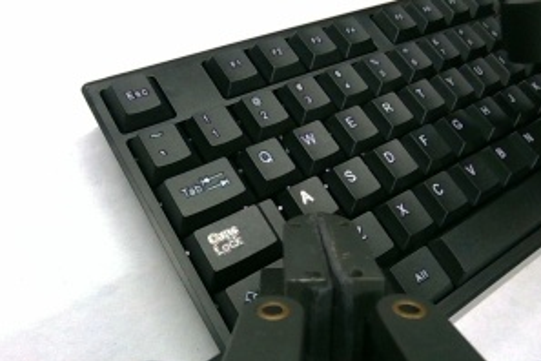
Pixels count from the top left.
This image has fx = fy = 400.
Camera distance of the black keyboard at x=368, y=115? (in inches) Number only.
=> 6.1
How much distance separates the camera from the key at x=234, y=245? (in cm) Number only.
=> 11.7
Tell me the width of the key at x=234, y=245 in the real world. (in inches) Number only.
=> 1.0
